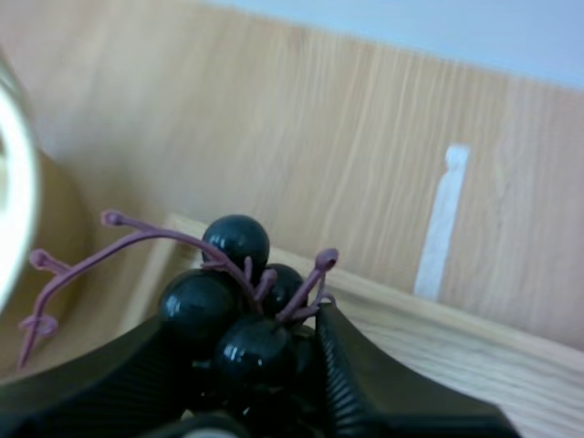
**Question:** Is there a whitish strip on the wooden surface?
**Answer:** yes, on the right side

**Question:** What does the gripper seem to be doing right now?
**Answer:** grasping a bunch of fake-looking grapes

**Question:** Please estimate how far point (60, 159) lies from the dark grapes at (239, 239). I need it in centimeters.
**Answer:** About 16.2 cm

**Question:** Give the depth of point (141, 221) relative to the camera. I need it in centimeters.
**Answer:** About 19.6 cm

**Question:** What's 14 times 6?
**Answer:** 84

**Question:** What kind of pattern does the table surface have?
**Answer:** light wood grain

**Question:** What depth does the camera see the dark grapes at (239, 239) at? I need it in centimeters.
**Answer:** About 11.1 cm

**Question:** Checking: how far is point (551, 417) from point (208, 27)? I need it in centimeters.
**Answer:** About 28.2 cm

